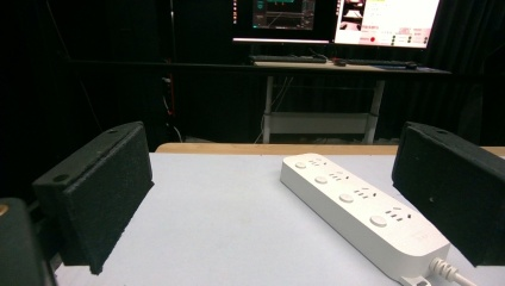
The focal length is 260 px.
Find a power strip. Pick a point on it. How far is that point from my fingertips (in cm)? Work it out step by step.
Where the fingertips would meet: at (275, 147), depth ~ 11.2 cm
Power strip: at (386, 229), depth ~ 23.9 cm
Ahead = object depth - fingertip depth = 23.9 - 11.2 = 12.7 cm
Right of the fingertips ~ 11.5 cm
Down from the fingertips ~ 7.8 cm
Straight-line distance = sqrt(ahead**2 + right**2 + down**2) = sqrt(12.7**2 + 11.5**2 + 7.8**2) = 18.8 cm
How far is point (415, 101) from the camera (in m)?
2.414
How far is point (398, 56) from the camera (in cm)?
208.6
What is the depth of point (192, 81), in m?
2.068
